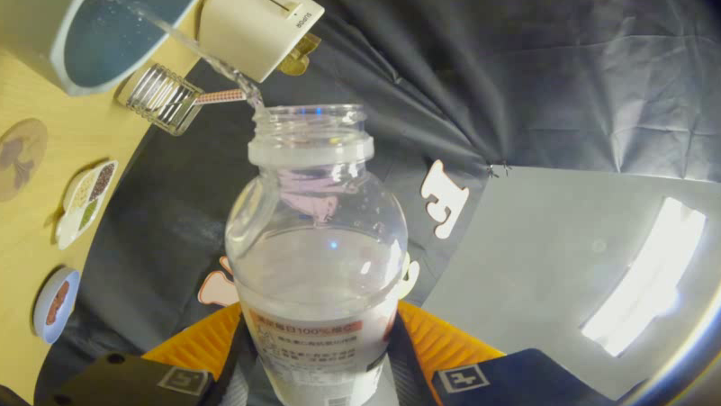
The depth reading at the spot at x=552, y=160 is 126.1 cm.
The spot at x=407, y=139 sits 113.4 cm from the camera.
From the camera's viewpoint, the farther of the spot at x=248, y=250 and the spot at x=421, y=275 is the spot at x=421, y=275.
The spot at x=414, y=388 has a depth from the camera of 7.8 cm.
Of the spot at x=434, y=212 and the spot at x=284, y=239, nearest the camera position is the spot at x=284, y=239.
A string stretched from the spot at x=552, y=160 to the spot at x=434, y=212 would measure 70.8 cm.
